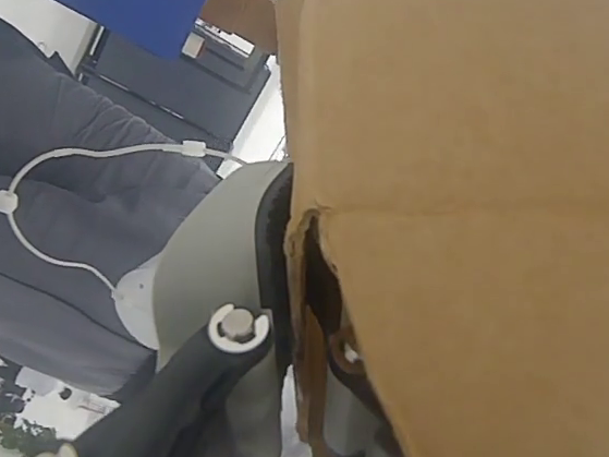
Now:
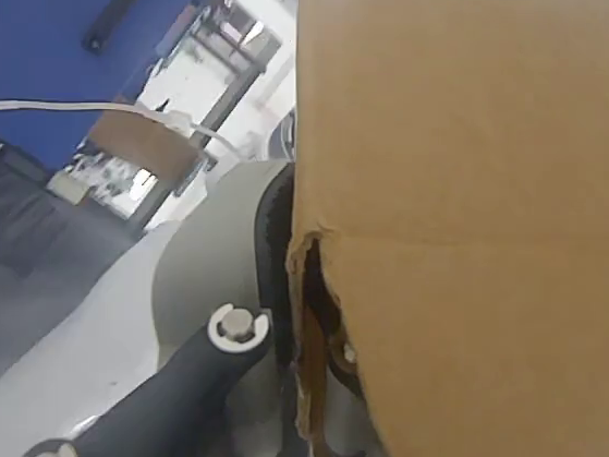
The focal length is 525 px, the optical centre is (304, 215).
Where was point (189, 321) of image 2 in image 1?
on the gripper
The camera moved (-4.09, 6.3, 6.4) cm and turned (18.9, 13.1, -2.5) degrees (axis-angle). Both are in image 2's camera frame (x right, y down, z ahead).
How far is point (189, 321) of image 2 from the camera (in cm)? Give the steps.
In image 1: it moves with the camera, so can't triangulate
Depth by eye ≈ 10.2 cm
